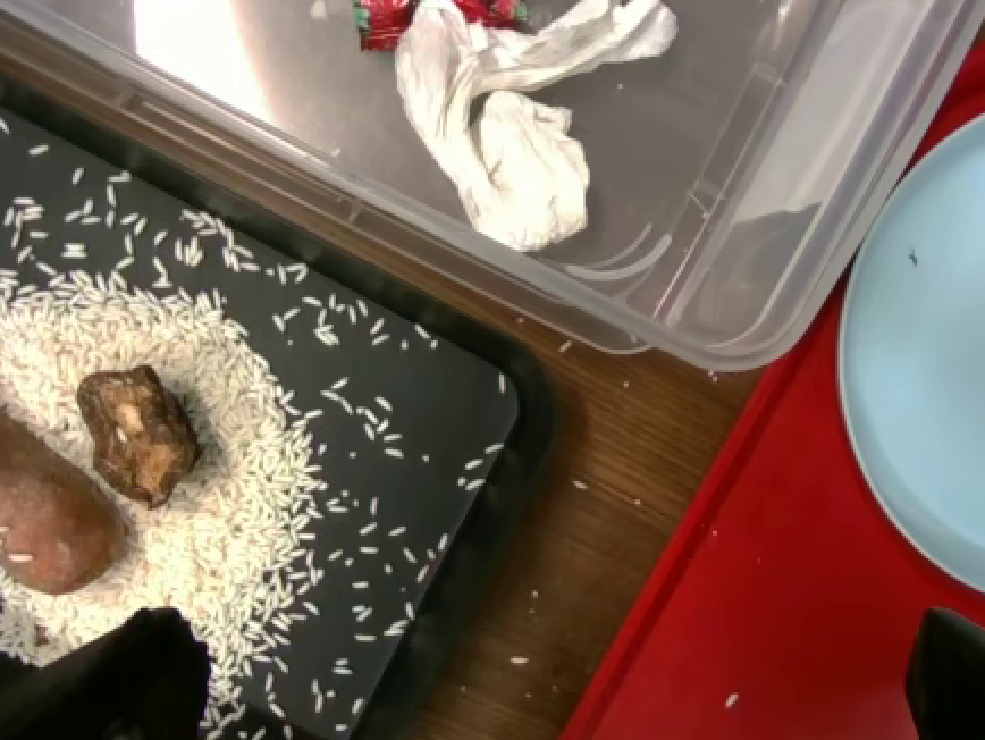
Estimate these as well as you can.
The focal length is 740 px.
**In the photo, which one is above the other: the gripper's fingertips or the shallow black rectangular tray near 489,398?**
the shallow black rectangular tray near 489,398

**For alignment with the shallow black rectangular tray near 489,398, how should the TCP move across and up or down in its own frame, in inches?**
0.9 to the left, 1.8 down

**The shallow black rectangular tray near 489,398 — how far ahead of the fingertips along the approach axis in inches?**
6.3

